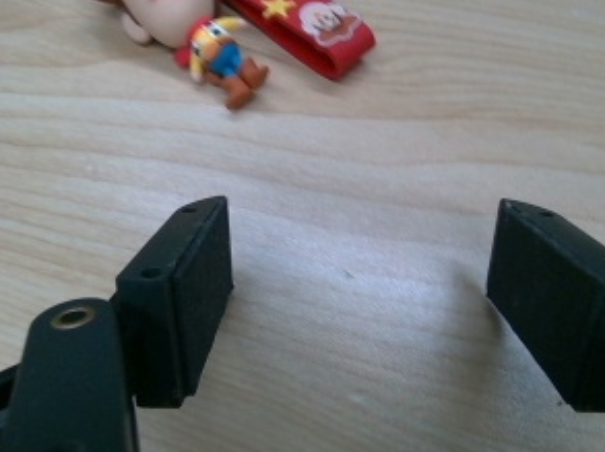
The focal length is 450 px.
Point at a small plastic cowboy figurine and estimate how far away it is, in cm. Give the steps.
Location: (215, 62)
Edge pixels: (194, 26), (255, 87)
Span in pixels = sqrt((255 - 194)**2 + (87 - 26)**2) = 86 px
Actual span ~ 2.5 cm
Distance from the camera = focal length * actual span / span in pixels = 450 * 2.5 / 86 = 13.1 cm
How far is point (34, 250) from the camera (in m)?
0.112
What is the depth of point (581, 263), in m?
0.069
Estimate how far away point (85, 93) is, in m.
0.136
